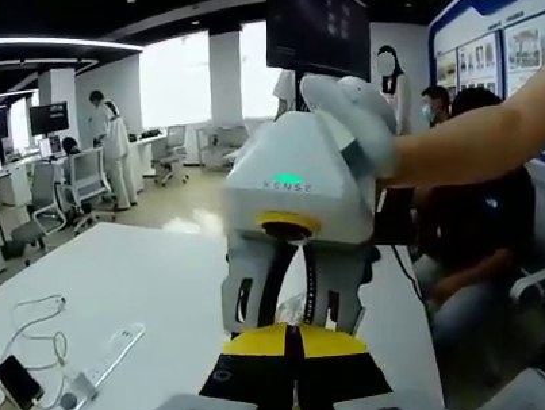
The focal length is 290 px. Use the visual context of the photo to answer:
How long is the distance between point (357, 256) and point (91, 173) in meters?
3.374

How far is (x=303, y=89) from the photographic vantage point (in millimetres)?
130

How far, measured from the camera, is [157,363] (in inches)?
17.62

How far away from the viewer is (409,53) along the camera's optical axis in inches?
150.80

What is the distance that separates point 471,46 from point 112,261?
353.7 cm

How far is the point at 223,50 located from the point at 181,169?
2.272m

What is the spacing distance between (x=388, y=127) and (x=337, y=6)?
3.235 feet

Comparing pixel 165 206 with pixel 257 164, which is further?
pixel 165 206

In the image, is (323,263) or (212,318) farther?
(212,318)

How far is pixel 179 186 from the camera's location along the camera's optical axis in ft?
14.503

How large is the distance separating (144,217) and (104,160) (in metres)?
0.894

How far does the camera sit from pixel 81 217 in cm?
304.1

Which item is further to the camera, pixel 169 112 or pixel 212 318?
pixel 169 112

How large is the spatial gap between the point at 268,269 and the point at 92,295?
69.7cm

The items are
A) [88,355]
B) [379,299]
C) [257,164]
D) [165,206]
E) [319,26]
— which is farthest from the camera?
[165,206]

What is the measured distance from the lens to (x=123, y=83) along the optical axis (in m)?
5.211

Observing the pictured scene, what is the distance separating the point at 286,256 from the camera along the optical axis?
17.6cm

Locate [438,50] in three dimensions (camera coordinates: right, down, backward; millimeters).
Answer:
(2488, -2325, -3332)

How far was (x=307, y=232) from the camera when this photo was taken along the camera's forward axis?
124 mm

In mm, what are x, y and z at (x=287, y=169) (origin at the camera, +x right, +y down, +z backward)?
(6, -14, -114)

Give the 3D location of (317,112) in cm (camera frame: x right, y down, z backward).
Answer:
(2.0, -4.2, -12.6)

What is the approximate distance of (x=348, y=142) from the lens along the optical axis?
0.387ft

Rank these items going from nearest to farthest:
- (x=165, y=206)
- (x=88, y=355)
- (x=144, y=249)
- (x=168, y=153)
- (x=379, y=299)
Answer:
(x=88, y=355), (x=379, y=299), (x=144, y=249), (x=165, y=206), (x=168, y=153)
